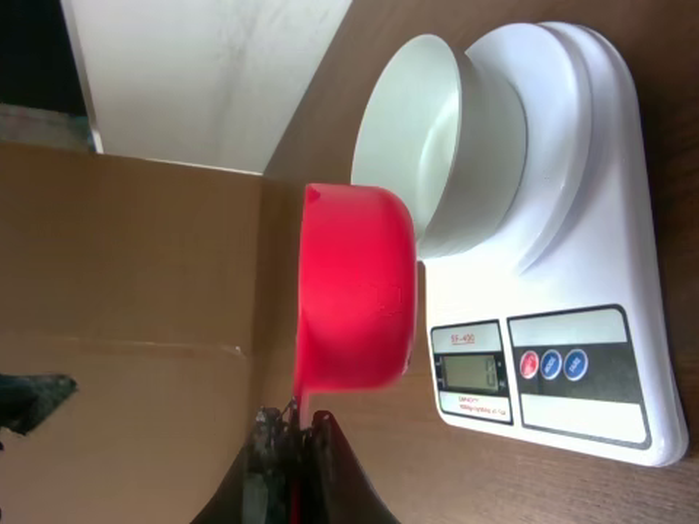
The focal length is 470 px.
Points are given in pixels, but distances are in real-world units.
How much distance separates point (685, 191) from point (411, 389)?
0.776 ft

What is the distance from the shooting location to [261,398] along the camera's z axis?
864 millimetres

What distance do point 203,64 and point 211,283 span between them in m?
0.45

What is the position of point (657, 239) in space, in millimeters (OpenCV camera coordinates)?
(129, -10, 210)

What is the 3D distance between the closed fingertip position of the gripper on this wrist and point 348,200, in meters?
0.06

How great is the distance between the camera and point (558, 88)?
0.722 feet

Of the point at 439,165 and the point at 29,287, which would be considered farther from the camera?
the point at 29,287

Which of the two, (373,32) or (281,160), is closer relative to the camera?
(373,32)

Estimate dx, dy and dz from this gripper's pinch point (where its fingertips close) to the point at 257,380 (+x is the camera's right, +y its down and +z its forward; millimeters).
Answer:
(-174, 199, 826)

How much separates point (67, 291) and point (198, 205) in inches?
12.72

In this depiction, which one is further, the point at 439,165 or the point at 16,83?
the point at 16,83

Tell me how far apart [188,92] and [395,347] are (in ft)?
2.67

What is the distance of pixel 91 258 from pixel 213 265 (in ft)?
0.82

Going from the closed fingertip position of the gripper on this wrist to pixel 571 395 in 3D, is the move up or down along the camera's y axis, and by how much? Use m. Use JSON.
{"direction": "down", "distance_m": 0.025}

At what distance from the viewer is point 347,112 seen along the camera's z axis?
1.941ft

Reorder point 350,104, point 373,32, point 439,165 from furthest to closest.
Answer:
point 350,104 → point 373,32 → point 439,165

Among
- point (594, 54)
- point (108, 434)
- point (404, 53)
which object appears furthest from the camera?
point (108, 434)

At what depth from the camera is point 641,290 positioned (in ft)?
0.64

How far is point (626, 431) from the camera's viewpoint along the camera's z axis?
196mm

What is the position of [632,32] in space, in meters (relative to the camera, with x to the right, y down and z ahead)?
(0.132, -0.107, 0.232)

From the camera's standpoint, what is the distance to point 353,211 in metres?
0.11

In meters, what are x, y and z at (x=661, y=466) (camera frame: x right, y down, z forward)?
(0.117, 0.077, 0.189)

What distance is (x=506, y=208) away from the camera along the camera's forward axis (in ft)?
0.77

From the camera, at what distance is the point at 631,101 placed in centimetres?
21.3

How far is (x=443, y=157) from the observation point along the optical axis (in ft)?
0.97

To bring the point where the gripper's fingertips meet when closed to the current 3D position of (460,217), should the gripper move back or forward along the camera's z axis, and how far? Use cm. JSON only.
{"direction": "forward", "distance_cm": 12.7}

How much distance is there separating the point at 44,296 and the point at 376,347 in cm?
98.5
